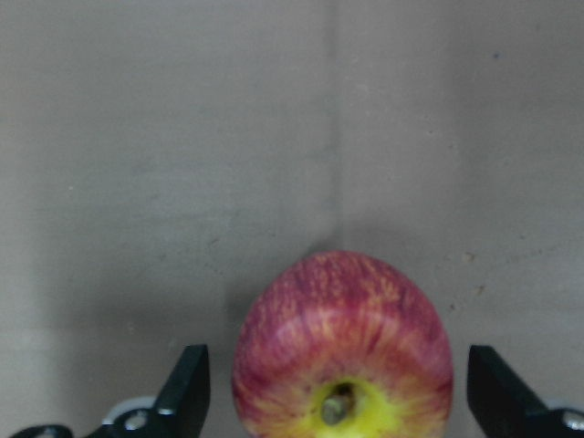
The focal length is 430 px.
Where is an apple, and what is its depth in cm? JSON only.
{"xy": [343, 356], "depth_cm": 10.7}
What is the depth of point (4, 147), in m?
0.160
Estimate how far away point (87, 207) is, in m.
0.163
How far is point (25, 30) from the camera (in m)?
0.153
